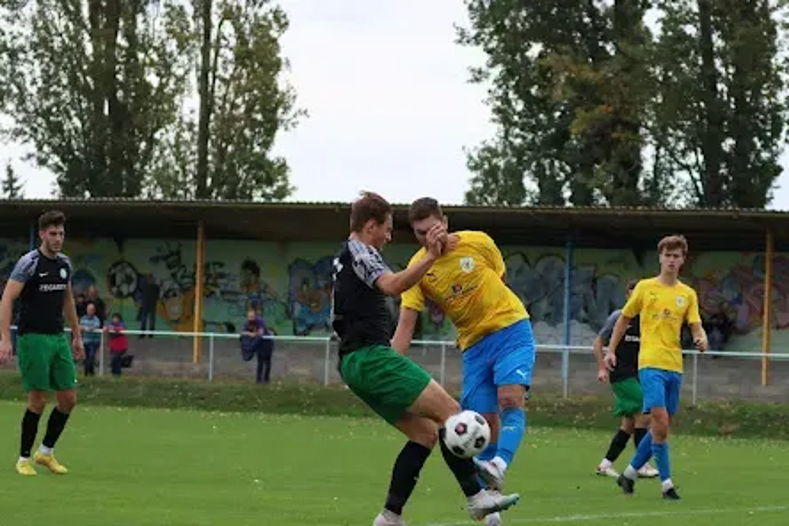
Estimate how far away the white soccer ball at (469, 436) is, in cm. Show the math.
Opposite edges: (443, 433), (490, 433)
Actual size ≈ 26.5 cm
Size in the image = 490 − 443 = 47 px
Focal length ≈ 2070 px
Depth = focal length × actual size / size in the image = 2070 × 26.5 / 47 = 1167.1 cm
